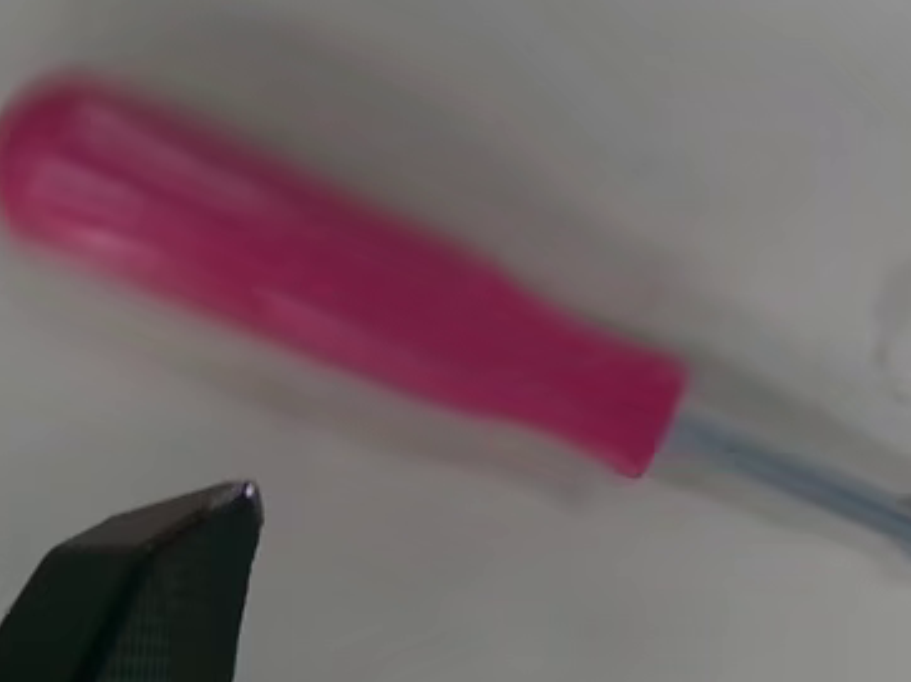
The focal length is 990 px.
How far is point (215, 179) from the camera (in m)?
0.11
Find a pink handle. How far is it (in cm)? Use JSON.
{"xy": [149, 197], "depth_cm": 11.2}
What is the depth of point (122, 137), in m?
0.11
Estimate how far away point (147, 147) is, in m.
0.11
